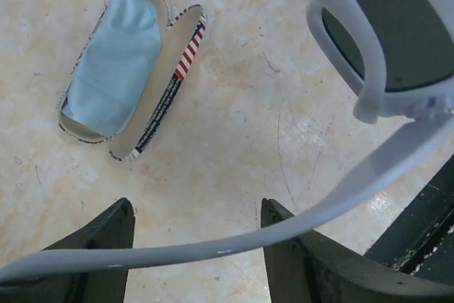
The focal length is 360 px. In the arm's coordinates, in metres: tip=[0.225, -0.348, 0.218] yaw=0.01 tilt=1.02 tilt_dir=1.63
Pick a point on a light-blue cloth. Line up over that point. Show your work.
Light-blue cloth: pixel (113, 69)
Going straight down, the gripper lands at: (215, 214)
Offset right in the image ≈ -0.091 m
Offset up in the image ≈ 0.131 m
Image right, in the arm's axes = (cos(yaw), sin(yaw)) = (cos(0.01), sin(0.01)) = (1.000, 0.010)
Image up, in the arm's axes = (-sin(yaw), cos(yaw)) = (-0.010, 1.000)
Move = offset right * image right + offset up * image up = -0.091 * (1.000, 0.010) + 0.131 * (-0.010, 1.000) = (-0.092, 0.130) m
New position = tip + move = (0.225, -0.348) + (-0.092, 0.130) = (0.133, -0.218) m
Length of the move = sqrt((-0.092)^2 + 0.130^2) = 0.159 m
Already lined up (within 0.02 m)? 0.159 >= 0.02, so no
